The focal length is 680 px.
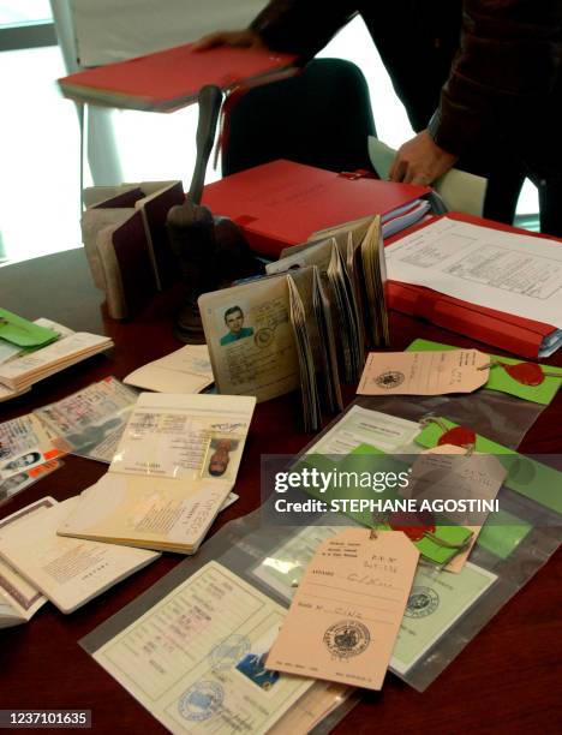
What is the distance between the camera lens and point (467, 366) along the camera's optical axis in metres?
0.85

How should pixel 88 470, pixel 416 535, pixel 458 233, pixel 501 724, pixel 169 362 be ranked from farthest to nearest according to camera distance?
1. pixel 458 233
2. pixel 169 362
3. pixel 88 470
4. pixel 416 535
5. pixel 501 724

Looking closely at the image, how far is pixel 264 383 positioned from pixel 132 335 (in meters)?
0.30

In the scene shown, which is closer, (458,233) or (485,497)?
(485,497)

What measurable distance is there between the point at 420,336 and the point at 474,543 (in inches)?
16.1

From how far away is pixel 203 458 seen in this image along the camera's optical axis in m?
0.74

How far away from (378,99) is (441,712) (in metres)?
2.44

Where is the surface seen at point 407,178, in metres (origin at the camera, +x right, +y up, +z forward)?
(0.26, 0.38, 1.37)

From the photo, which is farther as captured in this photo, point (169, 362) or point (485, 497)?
point (169, 362)

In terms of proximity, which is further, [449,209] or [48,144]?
[48,144]

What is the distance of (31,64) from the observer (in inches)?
100

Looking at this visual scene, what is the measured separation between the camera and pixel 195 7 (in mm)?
2270

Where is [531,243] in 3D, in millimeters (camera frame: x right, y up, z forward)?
(409, 203, 1111)

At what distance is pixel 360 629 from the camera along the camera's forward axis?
54 centimetres

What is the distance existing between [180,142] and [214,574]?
2.35 metres

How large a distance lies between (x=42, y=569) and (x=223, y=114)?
128cm

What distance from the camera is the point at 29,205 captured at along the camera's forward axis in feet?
9.43

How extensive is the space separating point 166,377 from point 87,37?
1.86 m

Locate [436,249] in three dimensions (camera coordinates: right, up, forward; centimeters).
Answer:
(26, 19, 112)

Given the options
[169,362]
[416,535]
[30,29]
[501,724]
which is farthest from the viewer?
[30,29]

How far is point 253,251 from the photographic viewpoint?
1202 mm

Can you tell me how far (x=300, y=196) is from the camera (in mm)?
1291

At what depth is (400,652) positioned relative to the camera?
20.6 inches
